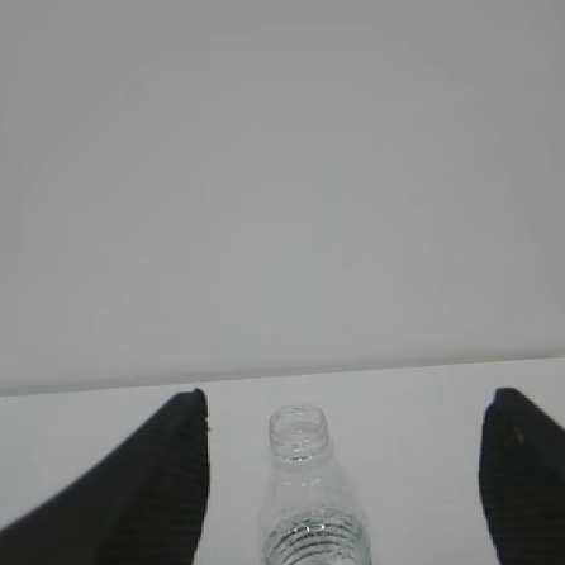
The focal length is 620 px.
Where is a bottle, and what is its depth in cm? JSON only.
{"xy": [313, 508], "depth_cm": 32.0}
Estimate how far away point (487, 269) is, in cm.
61.5
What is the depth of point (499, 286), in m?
0.624
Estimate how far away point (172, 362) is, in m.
0.664
